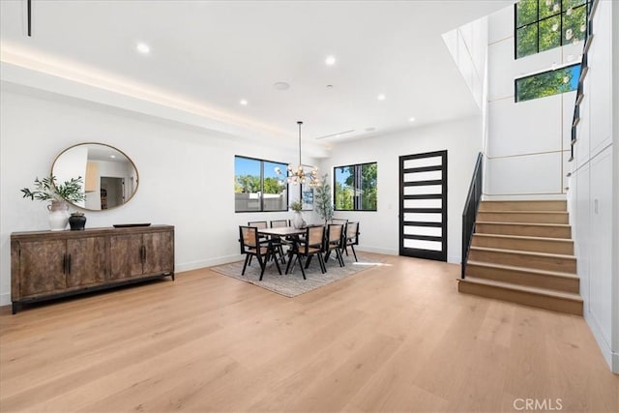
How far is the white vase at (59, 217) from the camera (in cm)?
347.3
